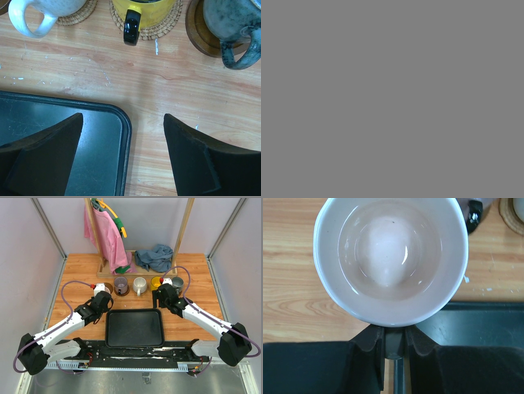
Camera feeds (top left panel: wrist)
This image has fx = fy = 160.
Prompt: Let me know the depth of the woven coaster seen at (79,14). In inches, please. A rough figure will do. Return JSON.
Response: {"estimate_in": 9}

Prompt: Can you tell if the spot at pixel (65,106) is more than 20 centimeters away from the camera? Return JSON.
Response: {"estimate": true}

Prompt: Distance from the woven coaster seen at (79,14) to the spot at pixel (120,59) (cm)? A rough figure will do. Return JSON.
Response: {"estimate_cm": 9}

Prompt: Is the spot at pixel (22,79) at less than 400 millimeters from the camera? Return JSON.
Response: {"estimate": true}

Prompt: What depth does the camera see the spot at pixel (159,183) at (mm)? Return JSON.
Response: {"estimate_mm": 257}

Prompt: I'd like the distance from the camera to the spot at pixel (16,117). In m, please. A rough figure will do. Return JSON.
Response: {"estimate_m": 0.26}

